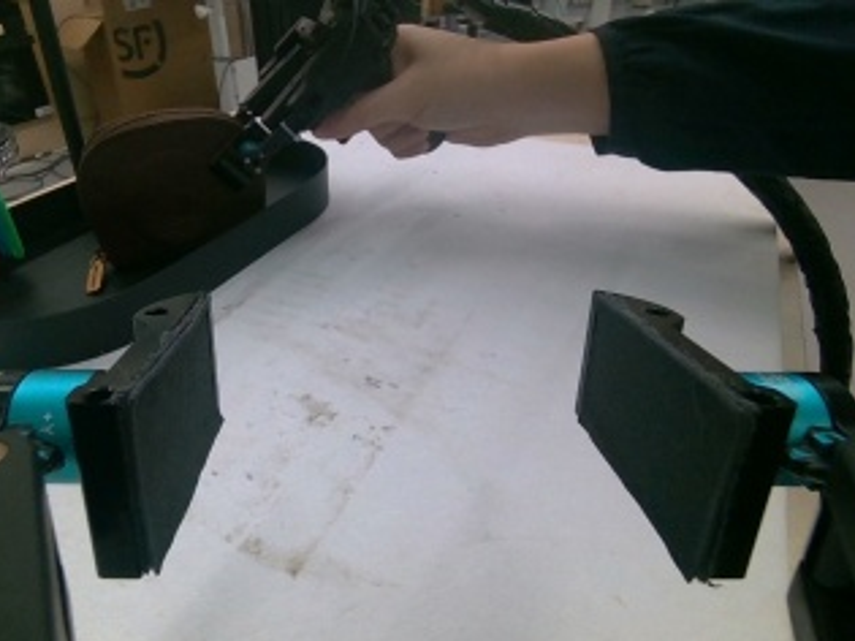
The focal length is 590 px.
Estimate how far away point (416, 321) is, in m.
0.31
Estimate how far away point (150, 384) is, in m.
0.08
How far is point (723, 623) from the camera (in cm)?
17.6
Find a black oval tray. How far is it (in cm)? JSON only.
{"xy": [25, 321], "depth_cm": 27.3}
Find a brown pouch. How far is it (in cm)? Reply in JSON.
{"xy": [158, 202], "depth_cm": 35.4}
